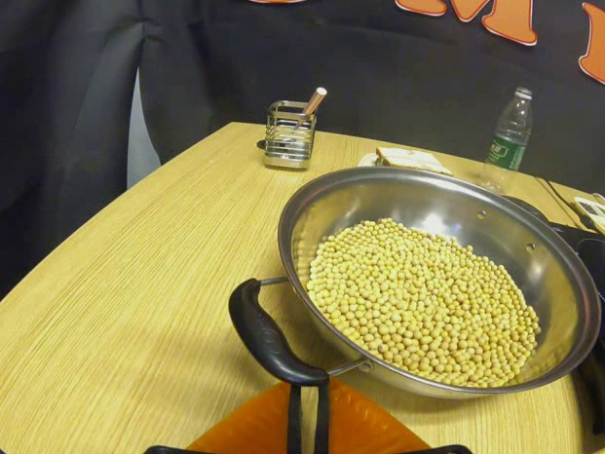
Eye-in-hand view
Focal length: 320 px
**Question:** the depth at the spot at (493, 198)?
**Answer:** Roughly 11.6 in from the viewpoint.

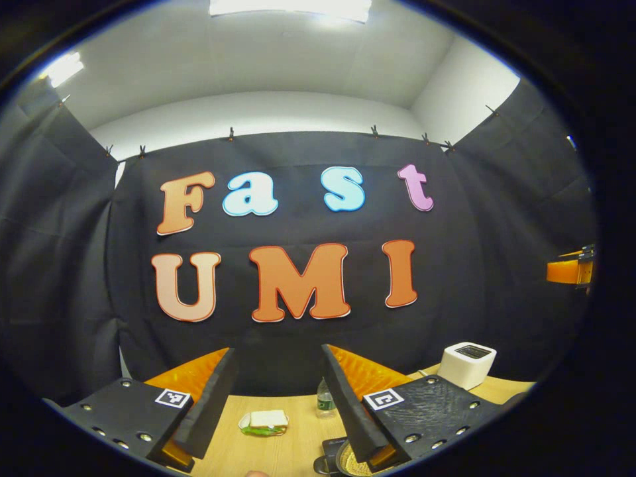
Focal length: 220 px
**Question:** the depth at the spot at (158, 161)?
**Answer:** Roughly 31.2 in from the viewpoint.

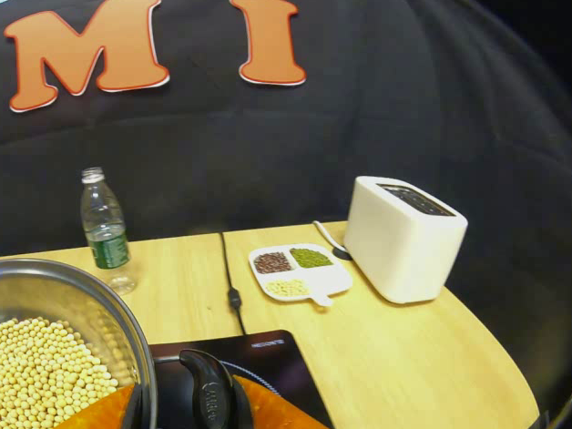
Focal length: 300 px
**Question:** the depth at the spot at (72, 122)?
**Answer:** Roughly 18.7 in from the viewpoint.

